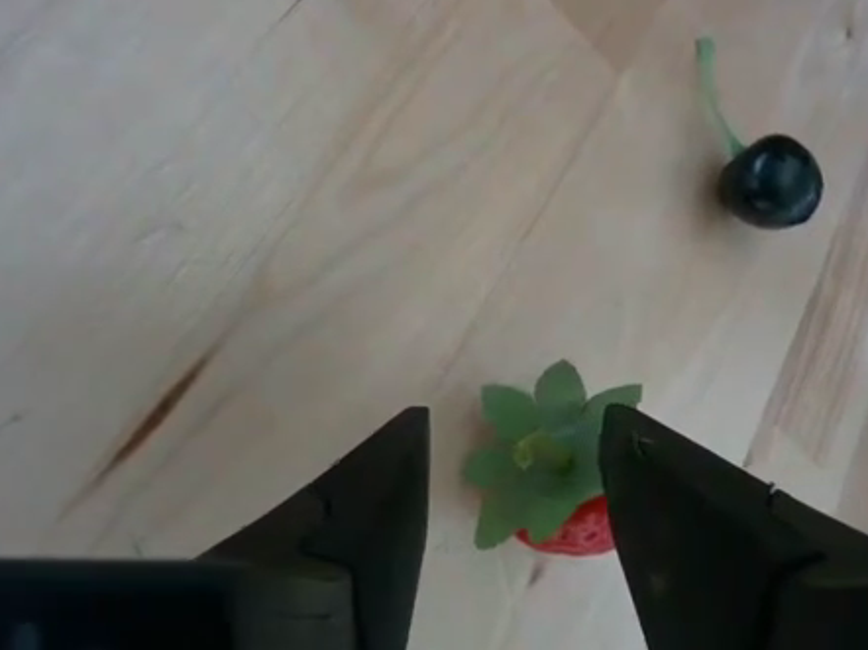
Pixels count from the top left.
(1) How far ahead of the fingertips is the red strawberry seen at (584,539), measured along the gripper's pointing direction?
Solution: 0.2 in.
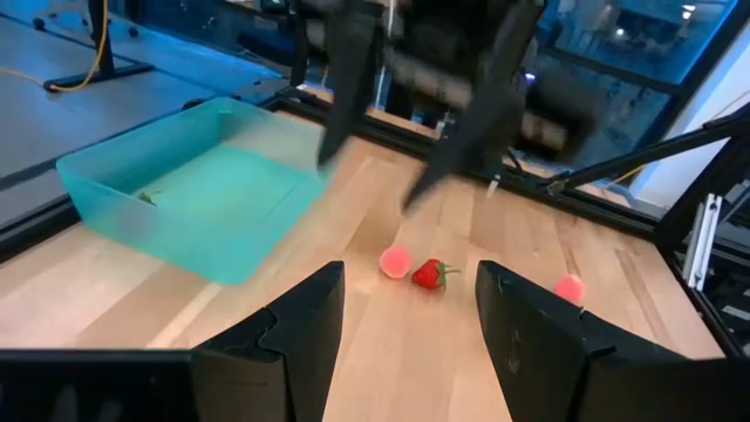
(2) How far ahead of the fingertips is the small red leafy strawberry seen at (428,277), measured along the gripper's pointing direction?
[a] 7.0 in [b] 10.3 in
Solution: [b] 10.3 in
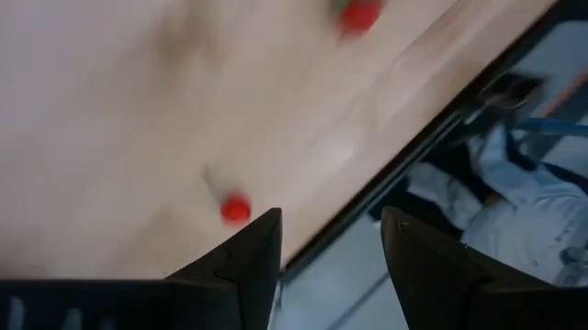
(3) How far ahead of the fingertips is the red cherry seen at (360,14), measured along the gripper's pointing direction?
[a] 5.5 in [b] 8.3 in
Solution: [a] 5.5 in
